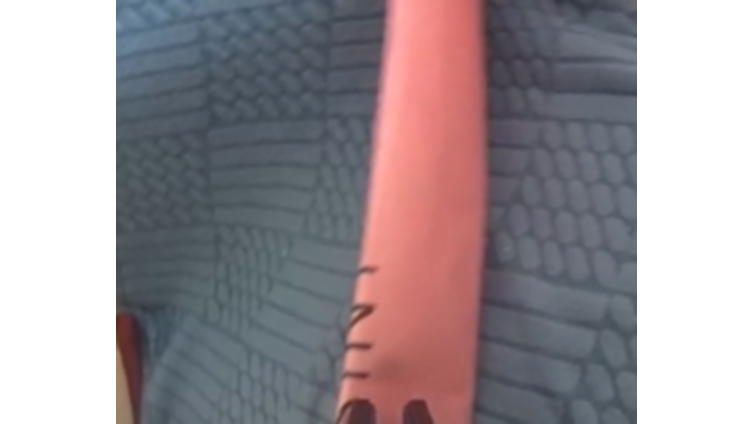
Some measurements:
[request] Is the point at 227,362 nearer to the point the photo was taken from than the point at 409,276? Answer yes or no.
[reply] no
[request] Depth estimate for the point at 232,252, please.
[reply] about 296mm
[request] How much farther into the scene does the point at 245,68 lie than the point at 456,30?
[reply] about 76mm
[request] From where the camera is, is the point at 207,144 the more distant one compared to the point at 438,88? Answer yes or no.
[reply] yes
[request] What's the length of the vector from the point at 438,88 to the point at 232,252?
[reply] about 176mm
